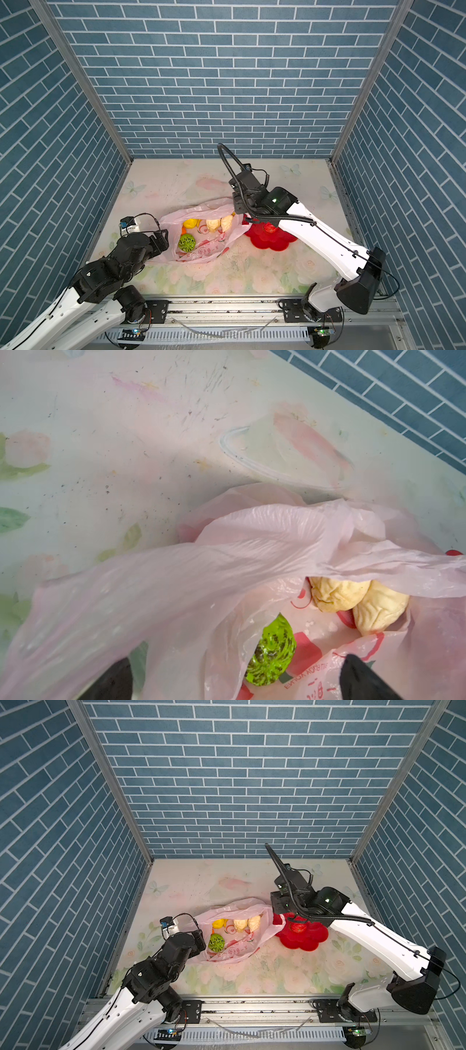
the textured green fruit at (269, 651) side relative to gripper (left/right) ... right
